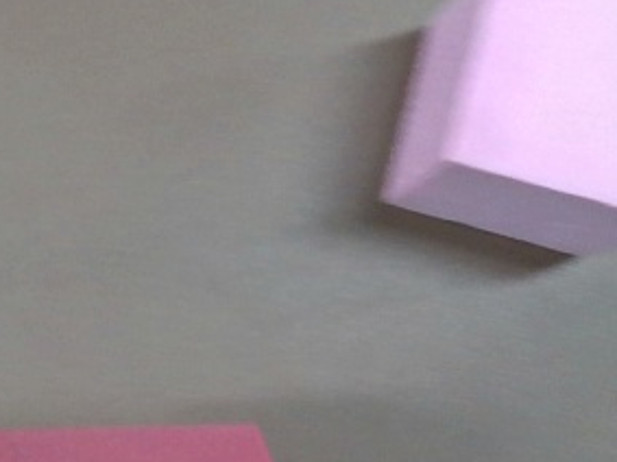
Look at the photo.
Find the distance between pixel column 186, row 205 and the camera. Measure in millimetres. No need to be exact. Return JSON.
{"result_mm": 256}
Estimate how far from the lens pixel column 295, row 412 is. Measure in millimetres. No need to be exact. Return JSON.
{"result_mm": 253}
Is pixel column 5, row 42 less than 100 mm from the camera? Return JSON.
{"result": false}
